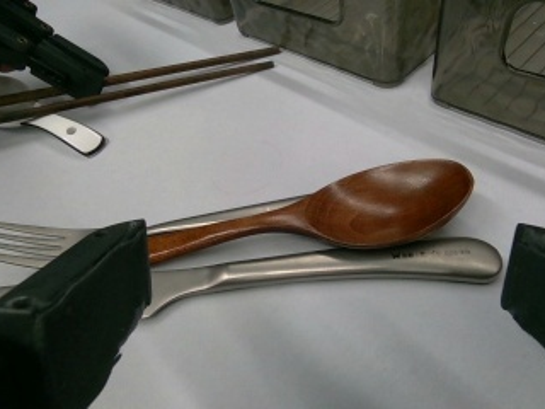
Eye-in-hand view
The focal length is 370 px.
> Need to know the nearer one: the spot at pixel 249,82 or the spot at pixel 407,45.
The spot at pixel 407,45
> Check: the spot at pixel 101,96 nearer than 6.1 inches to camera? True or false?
False
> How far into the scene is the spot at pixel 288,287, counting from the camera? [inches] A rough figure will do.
6 inches
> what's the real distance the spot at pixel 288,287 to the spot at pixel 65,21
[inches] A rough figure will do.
16 inches
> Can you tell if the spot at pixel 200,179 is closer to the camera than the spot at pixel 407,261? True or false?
False
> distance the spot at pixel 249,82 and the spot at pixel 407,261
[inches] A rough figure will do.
6 inches
